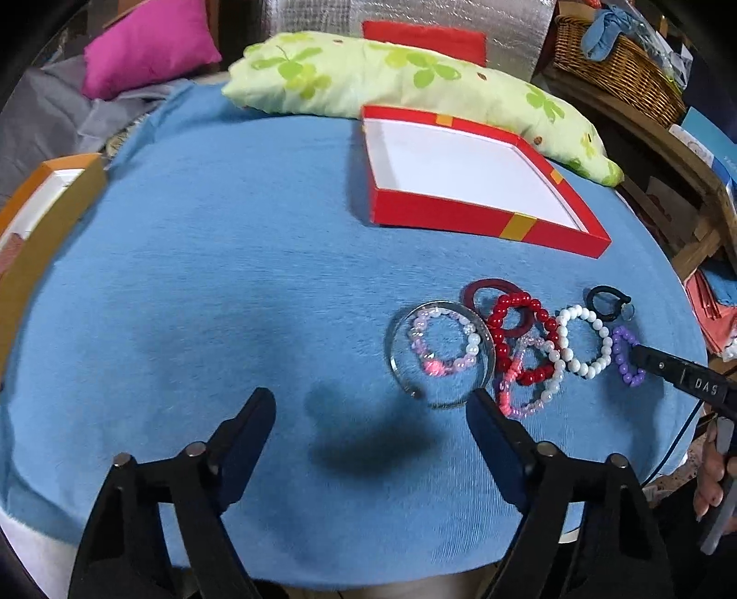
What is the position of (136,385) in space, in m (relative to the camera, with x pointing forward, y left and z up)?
(0.131, 0.147, -0.044)

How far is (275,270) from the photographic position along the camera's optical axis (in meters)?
0.182

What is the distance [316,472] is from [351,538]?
0.042 metres

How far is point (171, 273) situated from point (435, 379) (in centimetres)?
19.9

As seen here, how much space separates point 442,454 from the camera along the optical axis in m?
0.137

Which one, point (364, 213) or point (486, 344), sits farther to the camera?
point (364, 213)

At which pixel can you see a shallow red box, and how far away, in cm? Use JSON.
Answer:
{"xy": [470, 171], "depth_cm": 28.6}

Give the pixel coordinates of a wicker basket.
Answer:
(612, 60)

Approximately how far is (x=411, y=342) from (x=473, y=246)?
0.106m

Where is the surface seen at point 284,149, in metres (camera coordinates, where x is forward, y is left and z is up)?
(0.283, 0.099, 0.197)

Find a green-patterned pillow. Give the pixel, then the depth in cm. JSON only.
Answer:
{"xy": [391, 74], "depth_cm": 30.6}

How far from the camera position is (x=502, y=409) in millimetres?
146

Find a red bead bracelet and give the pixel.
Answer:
(497, 336)

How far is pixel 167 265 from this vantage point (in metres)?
0.177

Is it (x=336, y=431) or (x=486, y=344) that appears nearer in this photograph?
(x=336, y=431)

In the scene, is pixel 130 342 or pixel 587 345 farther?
pixel 587 345

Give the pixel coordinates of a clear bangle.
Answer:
(440, 355)

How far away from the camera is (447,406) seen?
0.149 meters

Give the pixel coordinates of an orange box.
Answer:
(41, 217)

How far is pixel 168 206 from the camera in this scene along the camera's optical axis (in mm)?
216

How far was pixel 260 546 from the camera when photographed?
10.4cm

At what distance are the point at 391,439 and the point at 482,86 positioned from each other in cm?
49.1

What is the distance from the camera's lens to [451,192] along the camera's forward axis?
253 mm
